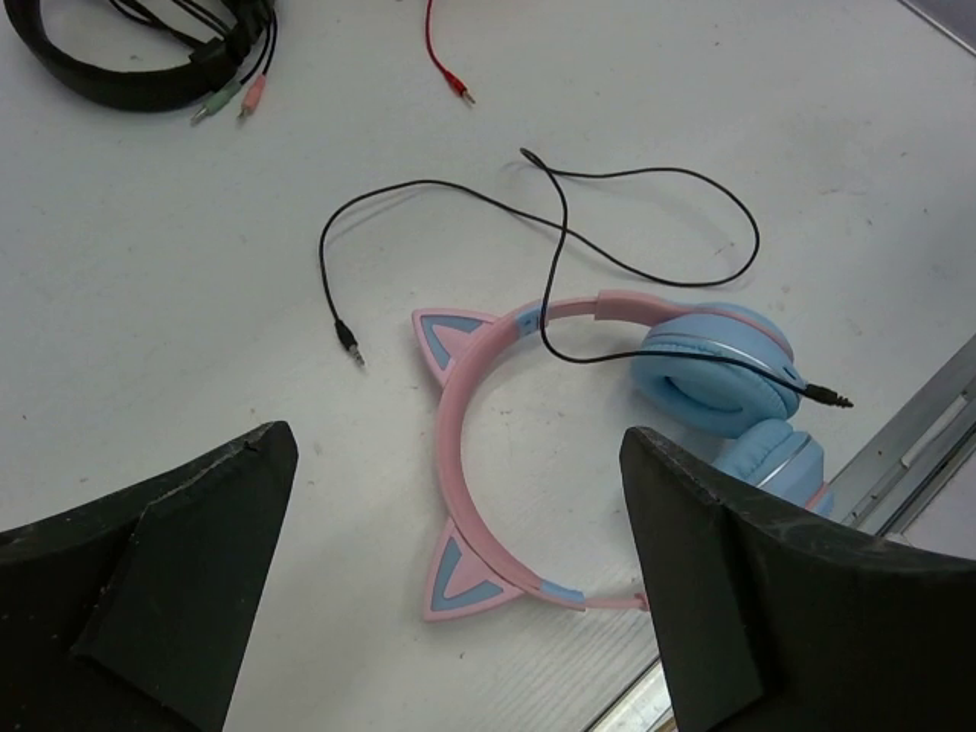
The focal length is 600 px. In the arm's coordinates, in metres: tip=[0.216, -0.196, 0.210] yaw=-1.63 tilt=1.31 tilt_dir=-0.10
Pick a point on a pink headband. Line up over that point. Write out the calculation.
Pink headband: pixel (476, 575)
Going straight down, the gripper lands at: (426, 549)
Offset right in the image ≈ 0.024 m
Offset up in the image ≈ -0.016 m
Image right, in the arm's axes = (cos(yaw), sin(yaw)) = (cos(-1.63), sin(-1.63)) = (-0.059, -0.998)
Image up, in the arm's axes = (-sin(yaw), cos(yaw)) = (0.998, -0.059)
Move = offset right × image right + offset up × image up = 0.024 × (-0.059, -0.998) + (-0.016) × (0.998, -0.059) = (-0.017, -0.023) m
Goal = tip + move = (0.216, -0.196) + (-0.017, -0.023) = (0.199, -0.219) m
Distance to move = √((-0.017)² + (-0.023)²) = 0.029 m
Lined up to begin with (within 0.02 m)? 0.029 ≥ 0.02, so no
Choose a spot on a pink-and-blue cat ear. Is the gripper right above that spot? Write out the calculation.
Pink-and-blue cat ear: pixel (446, 331)
Going straight down, the gripper lands at: (426, 549)
Offset right in the image ≈ 0.006 m
Offset up in the image ≈ 0.121 m
Image right, in the arm's axes = (cos(yaw), sin(yaw)) = (cos(-1.63), sin(-1.63)) = (-0.059, -0.998)
Image up, in the arm's axes = (-sin(yaw), cos(yaw)) = (0.998, -0.059)
Move = offset right × image right + offset up × image up = 0.006 × (-0.059, -0.998) + 0.121 × (0.998, -0.059) = (0.120, -0.013) m
Goal = tip + move = (0.216, -0.196) + (0.120, -0.013) = (0.336, -0.209) m
Distance to move = √(0.120² + (-0.013)²) = 0.121 m
Lined up (within 0.02 m)? 0.121 ≥ 0.02, so no
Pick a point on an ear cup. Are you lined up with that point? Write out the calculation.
Ear cup: pixel (773, 458)
Going straight down, the gripper lands at: (426, 549)
Offset right in the image ≈ 0.160 m
Offset up in the image ≈ 0.034 m
Image right, in the arm's axes = (cos(yaw), sin(yaw)) = (cos(-1.63), sin(-1.63)) = (-0.059, -0.998)
Image up, in the arm's axes = (-sin(yaw), cos(yaw)) = (0.998, -0.059)
Move = offset right × image right + offset up × image up = 0.160 × (-0.059, -0.998) + 0.034 × (0.998, -0.059) = (0.024, -0.162) m
Goal = tip + move = (0.216, -0.196) + (0.024, -0.162) = (0.240, -0.358) m
Distance to move = √(0.024² + (-0.162)²) = 0.164 m
Lined up (within 0.02 m)? 0.164 ≥ 0.02, so no
